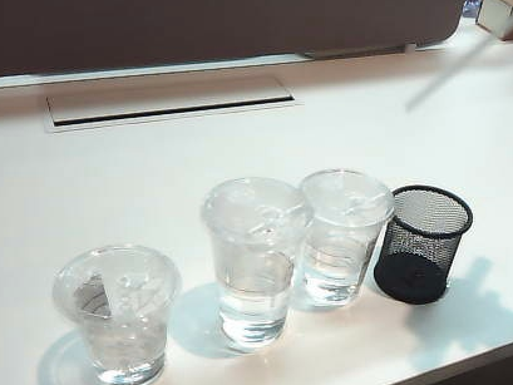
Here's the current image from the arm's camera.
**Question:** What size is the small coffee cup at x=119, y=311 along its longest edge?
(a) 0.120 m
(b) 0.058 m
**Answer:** a

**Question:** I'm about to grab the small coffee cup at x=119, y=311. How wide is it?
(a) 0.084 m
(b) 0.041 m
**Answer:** a

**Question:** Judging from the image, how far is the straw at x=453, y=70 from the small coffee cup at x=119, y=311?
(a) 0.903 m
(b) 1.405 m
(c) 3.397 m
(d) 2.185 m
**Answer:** a

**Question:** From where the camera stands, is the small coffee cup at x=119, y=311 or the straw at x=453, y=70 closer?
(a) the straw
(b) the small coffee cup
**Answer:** b

